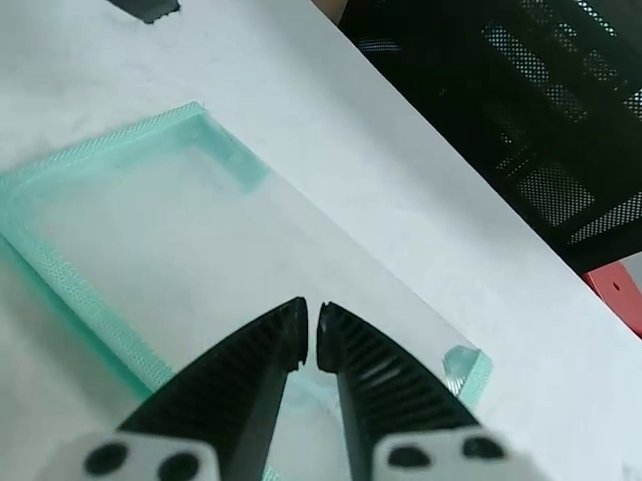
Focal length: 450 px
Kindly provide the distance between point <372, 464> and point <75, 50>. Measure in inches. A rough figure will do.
about 11 in
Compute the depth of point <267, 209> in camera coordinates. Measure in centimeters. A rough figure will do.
about 26 cm
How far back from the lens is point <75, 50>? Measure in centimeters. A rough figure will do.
about 26 cm
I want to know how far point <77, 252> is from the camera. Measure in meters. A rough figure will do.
about 0.19 m
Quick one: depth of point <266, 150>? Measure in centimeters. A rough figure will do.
about 30 cm
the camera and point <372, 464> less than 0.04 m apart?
no
